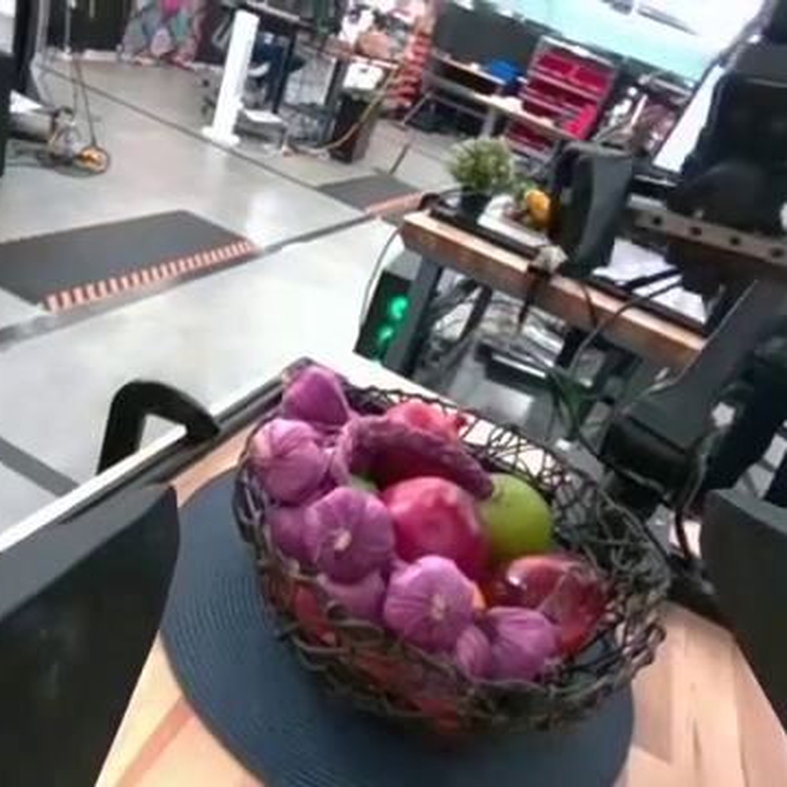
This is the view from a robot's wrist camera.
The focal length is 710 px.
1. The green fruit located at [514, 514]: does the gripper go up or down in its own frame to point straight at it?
Down.
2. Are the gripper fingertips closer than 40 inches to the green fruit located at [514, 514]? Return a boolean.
True
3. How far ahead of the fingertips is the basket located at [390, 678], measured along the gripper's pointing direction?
8.7 inches.
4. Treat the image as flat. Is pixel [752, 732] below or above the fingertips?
Below.
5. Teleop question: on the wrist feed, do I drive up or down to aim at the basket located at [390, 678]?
Down.
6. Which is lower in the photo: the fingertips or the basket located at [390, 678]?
The basket located at [390, 678].
